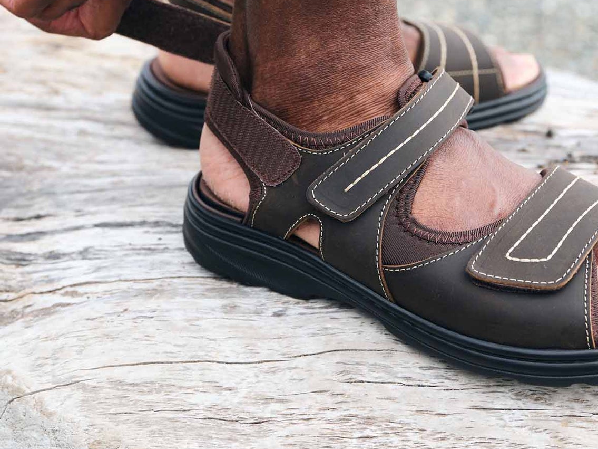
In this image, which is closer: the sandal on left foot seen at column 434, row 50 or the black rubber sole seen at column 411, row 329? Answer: black rubber sole
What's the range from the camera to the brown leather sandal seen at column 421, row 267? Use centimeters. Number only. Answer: 61
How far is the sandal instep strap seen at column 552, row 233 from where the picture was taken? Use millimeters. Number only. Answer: 605
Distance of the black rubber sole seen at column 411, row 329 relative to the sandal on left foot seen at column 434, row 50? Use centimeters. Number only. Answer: 26
